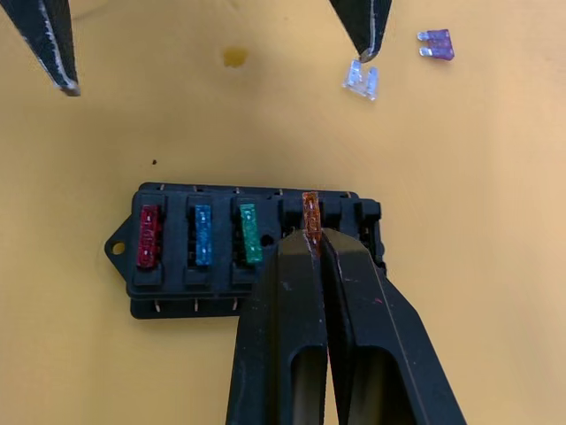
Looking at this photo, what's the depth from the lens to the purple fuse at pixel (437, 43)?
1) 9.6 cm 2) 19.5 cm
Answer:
2) 19.5 cm
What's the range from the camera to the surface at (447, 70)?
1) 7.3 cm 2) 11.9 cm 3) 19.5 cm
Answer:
3) 19.5 cm
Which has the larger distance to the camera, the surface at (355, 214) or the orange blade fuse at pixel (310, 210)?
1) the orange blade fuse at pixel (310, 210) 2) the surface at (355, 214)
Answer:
2) the surface at (355, 214)
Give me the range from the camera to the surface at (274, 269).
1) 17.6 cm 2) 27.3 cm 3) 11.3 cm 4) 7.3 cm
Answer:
4) 7.3 cm
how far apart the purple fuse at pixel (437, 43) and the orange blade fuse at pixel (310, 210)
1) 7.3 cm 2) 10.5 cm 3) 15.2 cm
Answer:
3) 15.2 cm
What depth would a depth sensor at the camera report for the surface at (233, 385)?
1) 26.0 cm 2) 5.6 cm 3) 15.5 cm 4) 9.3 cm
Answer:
2) 5.6 cm
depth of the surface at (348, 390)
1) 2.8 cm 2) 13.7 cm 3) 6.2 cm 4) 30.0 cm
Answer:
3) 6.2 cm
